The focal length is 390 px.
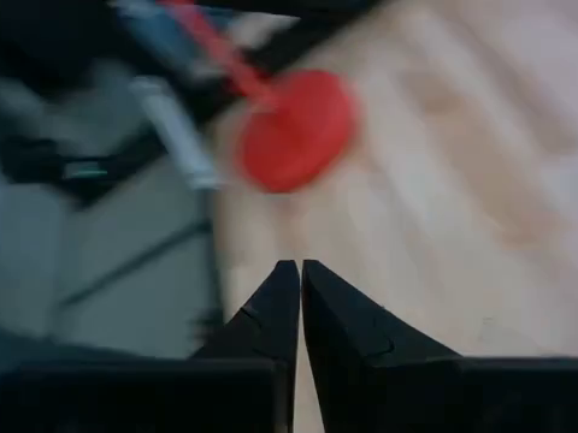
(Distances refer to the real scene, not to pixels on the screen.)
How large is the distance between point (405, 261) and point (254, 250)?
0.456 feet

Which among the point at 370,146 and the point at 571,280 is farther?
the point at 370,146

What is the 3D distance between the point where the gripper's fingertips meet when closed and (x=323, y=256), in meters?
0.230

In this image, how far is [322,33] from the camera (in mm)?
468

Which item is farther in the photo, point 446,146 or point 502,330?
point 446,146

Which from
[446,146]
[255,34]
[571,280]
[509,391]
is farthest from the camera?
[255,34]

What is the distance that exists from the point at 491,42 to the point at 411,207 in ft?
0.564

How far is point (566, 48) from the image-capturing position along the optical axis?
317mm

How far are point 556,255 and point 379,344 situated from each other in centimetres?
25.6

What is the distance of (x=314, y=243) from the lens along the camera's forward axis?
347mm

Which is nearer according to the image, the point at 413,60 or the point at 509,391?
the point at 509,391

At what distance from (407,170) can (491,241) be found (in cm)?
9.0

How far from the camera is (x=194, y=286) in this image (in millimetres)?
394

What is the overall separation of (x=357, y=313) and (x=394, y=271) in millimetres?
243

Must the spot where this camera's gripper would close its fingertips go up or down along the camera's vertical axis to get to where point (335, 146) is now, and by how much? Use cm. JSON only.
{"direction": "up", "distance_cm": 8.6}

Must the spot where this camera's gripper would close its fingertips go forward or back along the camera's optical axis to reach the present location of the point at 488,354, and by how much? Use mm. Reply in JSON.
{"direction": "forward", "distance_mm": 145}

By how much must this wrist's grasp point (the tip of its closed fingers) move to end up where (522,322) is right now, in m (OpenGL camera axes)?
(0.142, -0.049, -0.144)

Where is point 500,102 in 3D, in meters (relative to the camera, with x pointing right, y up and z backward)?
(0.172, 0.093, -0.325)

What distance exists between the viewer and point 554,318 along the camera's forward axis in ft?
0.812

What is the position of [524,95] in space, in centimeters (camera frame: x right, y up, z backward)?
(18.7, 9.6, -31.8)

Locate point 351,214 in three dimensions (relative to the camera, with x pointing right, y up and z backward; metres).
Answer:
(0.053, 0.002, -0.344)

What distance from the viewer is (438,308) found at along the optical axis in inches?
11.00

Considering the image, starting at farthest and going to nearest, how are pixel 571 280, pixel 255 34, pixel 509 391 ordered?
pixel 255 34 > pixel 571 280 > pixel 509 391

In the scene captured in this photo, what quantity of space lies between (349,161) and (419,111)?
0.252 ft

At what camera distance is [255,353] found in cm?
5.9

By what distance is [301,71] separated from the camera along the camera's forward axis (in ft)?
1.421

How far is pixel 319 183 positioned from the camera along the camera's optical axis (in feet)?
1.231
